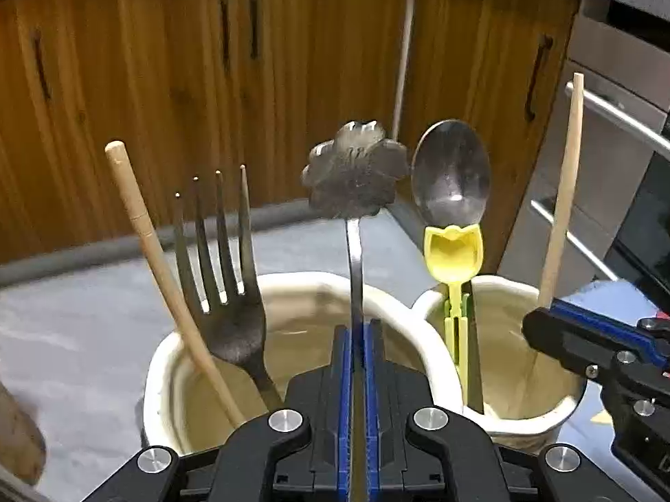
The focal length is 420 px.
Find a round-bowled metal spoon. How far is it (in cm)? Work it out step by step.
Position in the image: (450, 172)
Endpoints: (451, 119), (451, 224)
Apparent size = 224 − 119 = 105 px
True size ≈ 4.5 cm
Depth = focal length × true size ÷ apparent size = 420 × 4.5 ÷ 105 = 18.0 cm
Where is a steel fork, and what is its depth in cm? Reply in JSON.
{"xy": [232, 326], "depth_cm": 11.8}
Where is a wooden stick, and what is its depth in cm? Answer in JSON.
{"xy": [190, 338], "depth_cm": 10.7}
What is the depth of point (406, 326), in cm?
12.1
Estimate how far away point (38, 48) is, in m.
0.600
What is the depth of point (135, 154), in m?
0.852
